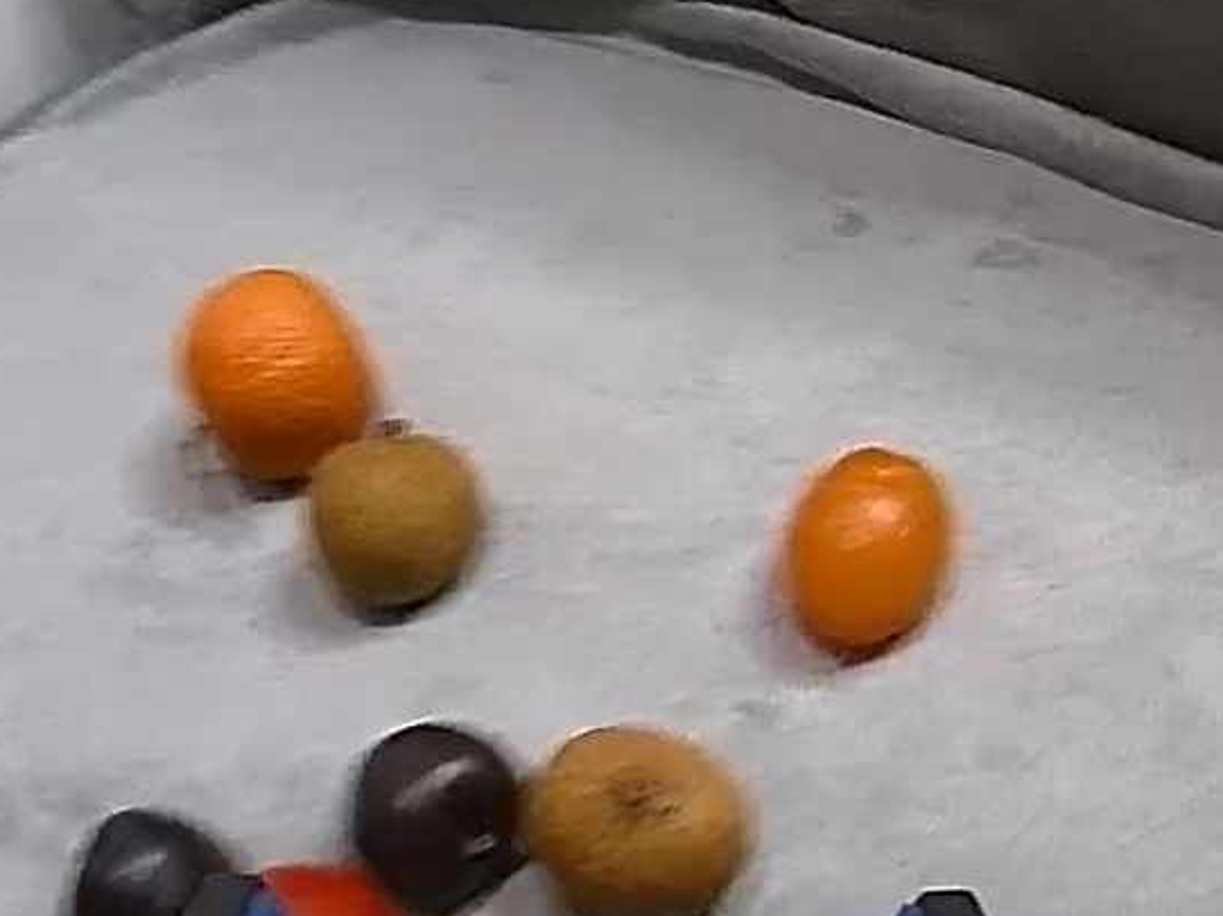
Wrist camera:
Q1. From this camera angle, which side of the brown rough-skinned fruit at pixel (634, 824) should you search to find the dark round fruit at pixel (432, 792): right or left?
A) right B) left
A1. B

Q2. If the arm picks up the brown rough-skinned fruit at pixel (634, 824) and sets it down on the dark round fruit at pixel (432, 792), is its sideways motion in the image leftward?
A) no B) yes
A2. B

